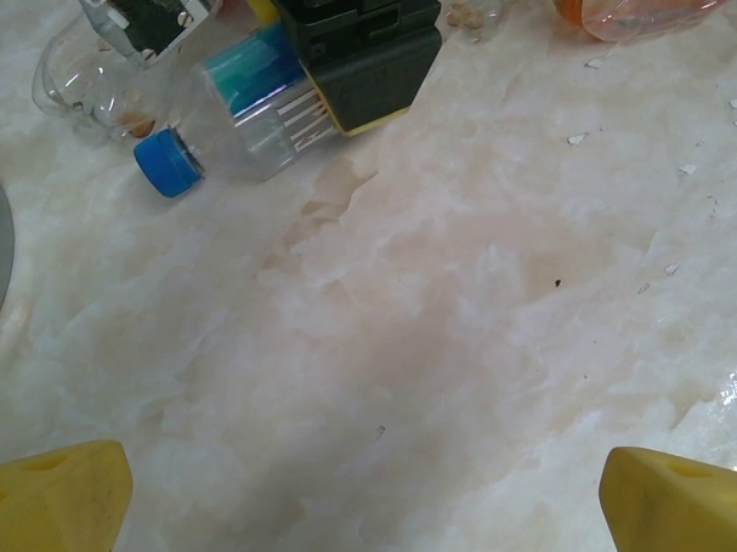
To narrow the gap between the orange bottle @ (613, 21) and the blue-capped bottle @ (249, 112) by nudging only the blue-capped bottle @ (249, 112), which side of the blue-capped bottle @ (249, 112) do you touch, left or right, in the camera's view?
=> left
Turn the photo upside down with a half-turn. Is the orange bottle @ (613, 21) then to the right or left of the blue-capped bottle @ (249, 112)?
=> left
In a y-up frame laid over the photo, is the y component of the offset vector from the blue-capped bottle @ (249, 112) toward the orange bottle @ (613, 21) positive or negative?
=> positive
